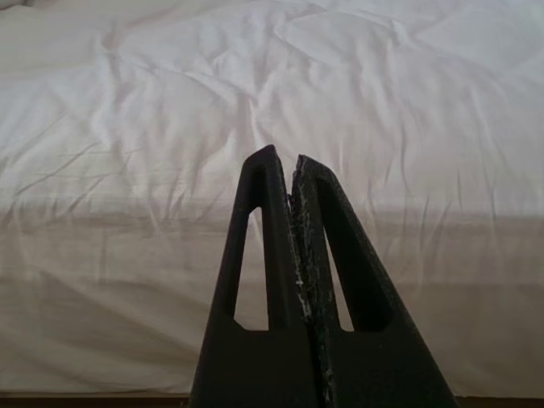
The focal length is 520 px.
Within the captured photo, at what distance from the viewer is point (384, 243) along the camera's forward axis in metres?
0.408

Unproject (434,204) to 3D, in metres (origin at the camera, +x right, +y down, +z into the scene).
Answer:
(0.124, 0.000, 0.405)

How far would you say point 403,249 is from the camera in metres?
0.411

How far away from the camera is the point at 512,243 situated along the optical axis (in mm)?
412

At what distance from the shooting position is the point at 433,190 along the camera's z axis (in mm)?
408

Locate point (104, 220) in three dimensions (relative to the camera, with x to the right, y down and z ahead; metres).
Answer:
(-0.135, 0.013, 0.413)

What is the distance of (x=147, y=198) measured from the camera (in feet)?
1.346

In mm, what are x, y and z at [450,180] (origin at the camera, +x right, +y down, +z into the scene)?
(138, -18, 411)

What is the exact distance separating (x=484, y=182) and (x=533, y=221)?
4.6 centimetres

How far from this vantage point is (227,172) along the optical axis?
41.6cm

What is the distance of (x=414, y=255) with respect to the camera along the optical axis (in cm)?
41.3

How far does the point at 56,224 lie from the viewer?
41.7cm

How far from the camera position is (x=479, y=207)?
40.5 cm
